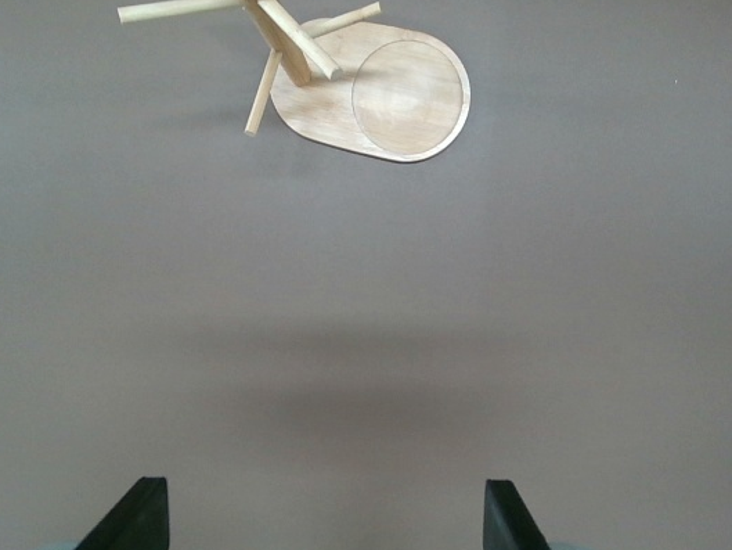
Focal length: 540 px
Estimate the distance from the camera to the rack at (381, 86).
~0.577 meters.
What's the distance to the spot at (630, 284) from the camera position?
~0.610 meters.
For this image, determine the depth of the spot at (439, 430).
~0.633 meters.
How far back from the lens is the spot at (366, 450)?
~0.637 meters.
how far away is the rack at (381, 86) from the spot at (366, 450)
~0.416 meters.
